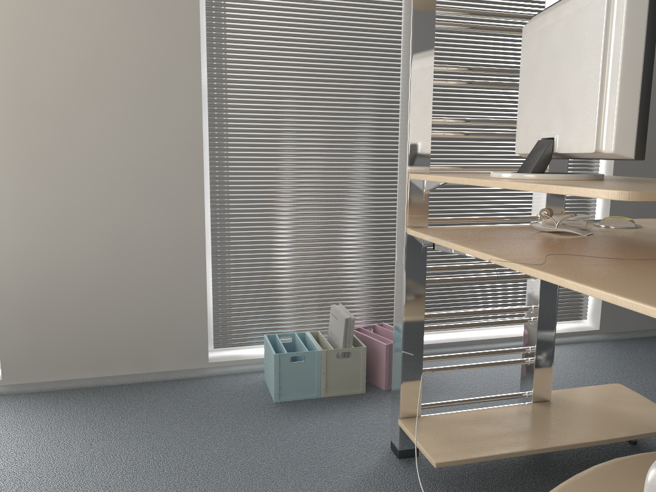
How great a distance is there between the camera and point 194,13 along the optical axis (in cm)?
222

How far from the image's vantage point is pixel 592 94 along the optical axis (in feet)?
3.65

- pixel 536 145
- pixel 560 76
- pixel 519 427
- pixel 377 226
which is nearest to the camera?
pixel 560 76

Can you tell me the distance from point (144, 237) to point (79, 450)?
0.84 m

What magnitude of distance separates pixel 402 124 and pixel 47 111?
1.37 m

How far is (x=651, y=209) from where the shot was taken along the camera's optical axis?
2.93 metres

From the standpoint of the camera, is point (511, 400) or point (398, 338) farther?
point (511, 400)

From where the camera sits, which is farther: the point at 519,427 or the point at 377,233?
the point at 377,233

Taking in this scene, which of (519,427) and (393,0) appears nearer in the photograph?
(519,427)

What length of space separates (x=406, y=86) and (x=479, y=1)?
4.13ft

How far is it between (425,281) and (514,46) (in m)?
1.53

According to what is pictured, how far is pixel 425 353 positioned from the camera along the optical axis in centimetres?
269

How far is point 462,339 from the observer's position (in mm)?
2781

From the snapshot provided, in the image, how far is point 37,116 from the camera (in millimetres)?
2130

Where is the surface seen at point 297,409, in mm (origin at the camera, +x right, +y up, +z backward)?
(-114, -610, -2124)

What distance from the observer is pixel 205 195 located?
97.3 inches

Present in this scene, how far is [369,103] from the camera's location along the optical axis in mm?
2532

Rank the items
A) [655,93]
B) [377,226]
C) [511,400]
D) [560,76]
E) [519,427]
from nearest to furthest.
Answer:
[560,76] → [519,427] → [511,400] → [377,226] → [655,93]

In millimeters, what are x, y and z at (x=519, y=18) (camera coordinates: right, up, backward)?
(568, 675, -1683)

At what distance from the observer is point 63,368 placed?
90.3 inches

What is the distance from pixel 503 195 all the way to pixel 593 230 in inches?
46.5

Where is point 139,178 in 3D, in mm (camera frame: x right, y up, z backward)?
(-750, 269, -2259)

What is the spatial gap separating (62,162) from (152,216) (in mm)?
388
